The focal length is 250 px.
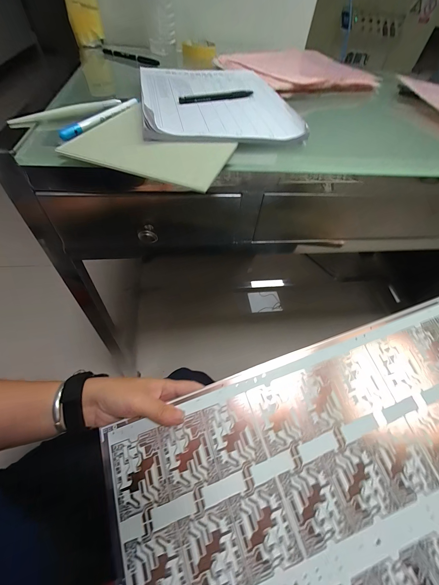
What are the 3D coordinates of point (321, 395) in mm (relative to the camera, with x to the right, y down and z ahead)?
(117, 118, 281)

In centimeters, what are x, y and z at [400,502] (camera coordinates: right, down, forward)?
(18.1, 21.1, 24.5)

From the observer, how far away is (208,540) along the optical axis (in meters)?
0.235

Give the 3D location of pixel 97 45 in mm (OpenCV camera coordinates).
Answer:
(-257, -525, 533)

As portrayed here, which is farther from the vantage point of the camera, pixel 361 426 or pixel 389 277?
pixel 389 277

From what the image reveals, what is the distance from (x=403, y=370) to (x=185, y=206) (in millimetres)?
344

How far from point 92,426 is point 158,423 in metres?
0.080

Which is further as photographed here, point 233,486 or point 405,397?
point 405,397

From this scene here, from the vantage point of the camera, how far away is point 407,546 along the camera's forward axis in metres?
0.233

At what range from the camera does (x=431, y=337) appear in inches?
12.22

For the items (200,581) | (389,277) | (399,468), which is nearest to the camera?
(200,581)

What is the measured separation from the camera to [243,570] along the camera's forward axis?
22.7 centimetres

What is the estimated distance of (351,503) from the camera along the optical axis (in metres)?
0.245

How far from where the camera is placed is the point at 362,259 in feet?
3.510

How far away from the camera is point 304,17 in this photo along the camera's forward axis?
2.747 ft

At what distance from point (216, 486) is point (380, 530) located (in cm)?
16.4

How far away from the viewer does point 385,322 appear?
314 mm

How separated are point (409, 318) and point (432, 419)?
0.386 ft

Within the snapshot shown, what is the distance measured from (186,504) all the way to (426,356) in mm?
322

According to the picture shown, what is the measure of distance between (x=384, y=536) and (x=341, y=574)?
5.4cm

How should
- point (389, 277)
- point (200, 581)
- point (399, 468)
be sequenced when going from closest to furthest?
point (200, 581)
point (399, 468)
point (389, 277)

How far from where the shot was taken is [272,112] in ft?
1.415
